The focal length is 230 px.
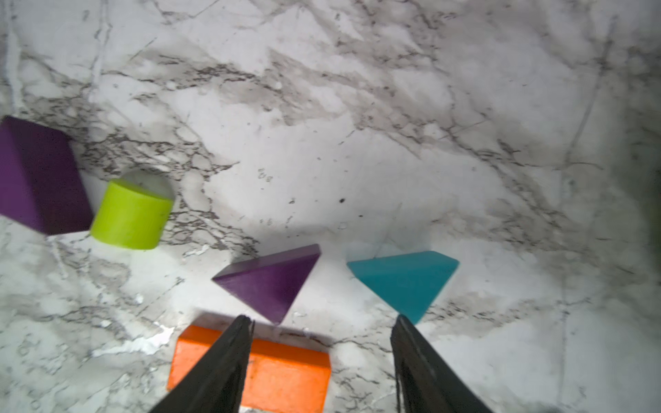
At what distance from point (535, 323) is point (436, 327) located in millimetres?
70

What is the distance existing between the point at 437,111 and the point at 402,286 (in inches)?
4.31

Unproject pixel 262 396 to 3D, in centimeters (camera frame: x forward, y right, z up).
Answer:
(13.4, -3.6, -10.5)

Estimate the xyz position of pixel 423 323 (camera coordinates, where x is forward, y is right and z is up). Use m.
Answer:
(0.152, 0.066, -0.074)

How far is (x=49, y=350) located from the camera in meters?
0.137

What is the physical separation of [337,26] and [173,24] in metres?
0.104

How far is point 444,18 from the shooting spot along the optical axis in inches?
6.21

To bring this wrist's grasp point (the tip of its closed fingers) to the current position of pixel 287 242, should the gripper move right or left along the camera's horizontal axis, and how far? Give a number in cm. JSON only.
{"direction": "left", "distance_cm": 2.4}

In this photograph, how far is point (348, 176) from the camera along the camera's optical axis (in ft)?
0.494

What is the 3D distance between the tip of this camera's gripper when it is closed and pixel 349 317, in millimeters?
59

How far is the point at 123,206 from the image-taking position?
12.5 centimetres

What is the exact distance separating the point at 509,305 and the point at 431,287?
7.8 cm

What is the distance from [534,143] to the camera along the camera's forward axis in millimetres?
160

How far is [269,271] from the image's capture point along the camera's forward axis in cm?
12.5

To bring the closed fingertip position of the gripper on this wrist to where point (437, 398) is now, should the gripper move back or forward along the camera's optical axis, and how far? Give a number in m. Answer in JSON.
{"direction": "back", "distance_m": 0.033}

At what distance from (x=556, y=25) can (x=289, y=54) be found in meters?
0.190

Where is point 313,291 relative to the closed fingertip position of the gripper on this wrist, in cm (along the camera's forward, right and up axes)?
(5.3, -0.7, -0.2)

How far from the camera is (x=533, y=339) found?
157mm

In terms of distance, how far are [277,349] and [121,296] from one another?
0.324ft

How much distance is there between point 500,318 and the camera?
6.13 inches

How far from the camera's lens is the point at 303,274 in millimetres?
130

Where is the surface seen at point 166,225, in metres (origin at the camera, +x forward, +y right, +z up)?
(0.142, -0.097, -0.013)
